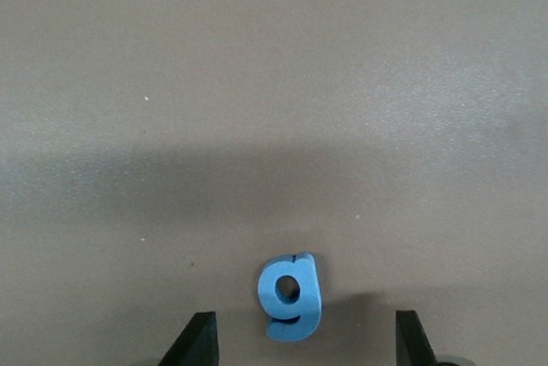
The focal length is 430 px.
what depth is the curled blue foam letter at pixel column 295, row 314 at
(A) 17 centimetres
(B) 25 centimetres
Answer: (A) 17 centimetres
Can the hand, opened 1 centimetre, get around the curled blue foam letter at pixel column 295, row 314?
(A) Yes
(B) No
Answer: (B) No
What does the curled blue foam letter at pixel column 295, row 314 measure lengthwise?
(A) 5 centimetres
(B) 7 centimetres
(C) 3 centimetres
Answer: (C) 3 centimetres
